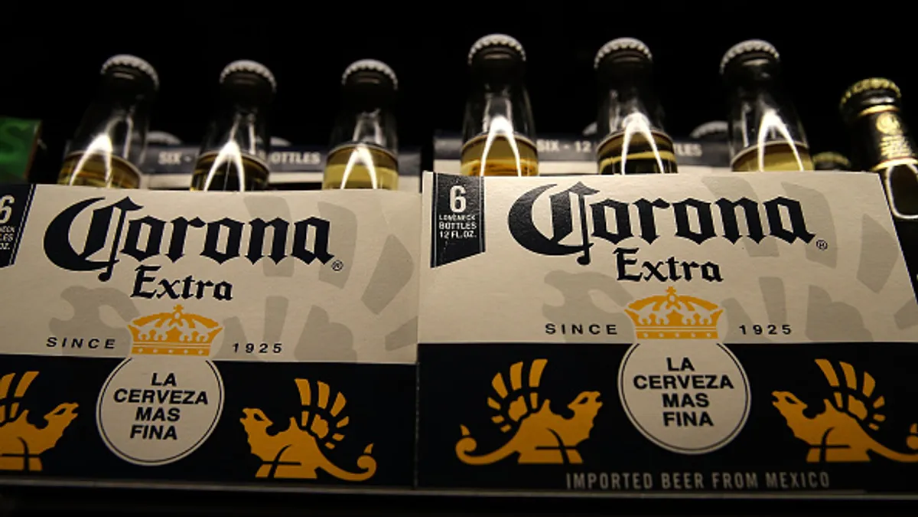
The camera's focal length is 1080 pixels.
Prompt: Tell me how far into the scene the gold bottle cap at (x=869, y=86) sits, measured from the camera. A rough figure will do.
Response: 600 mm.

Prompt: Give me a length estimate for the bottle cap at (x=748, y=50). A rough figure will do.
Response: 31 mm.

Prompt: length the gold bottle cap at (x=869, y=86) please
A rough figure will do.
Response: 30 mm.

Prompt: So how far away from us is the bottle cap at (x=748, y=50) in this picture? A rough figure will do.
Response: 613 mm.

